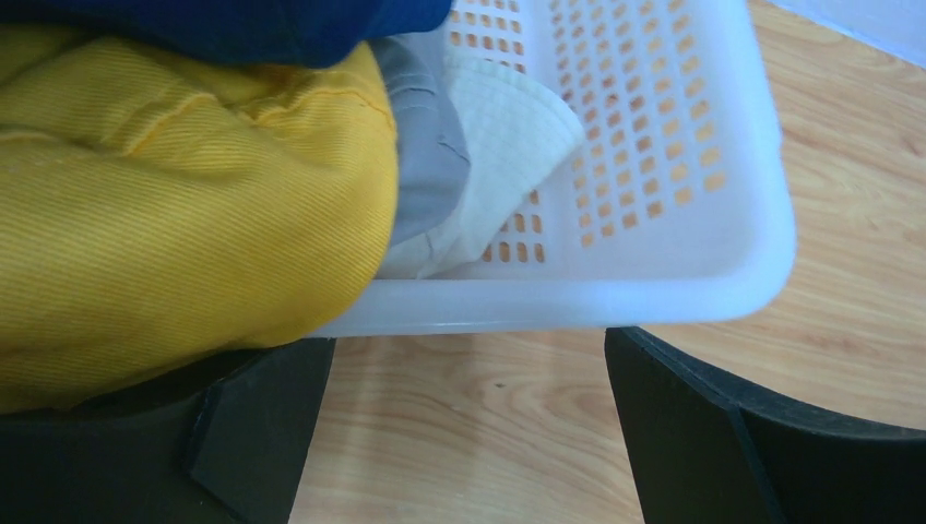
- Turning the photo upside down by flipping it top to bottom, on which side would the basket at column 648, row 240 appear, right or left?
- right
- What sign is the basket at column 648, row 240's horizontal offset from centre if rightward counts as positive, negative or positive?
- positive
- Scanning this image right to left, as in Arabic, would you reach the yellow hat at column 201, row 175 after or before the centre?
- after
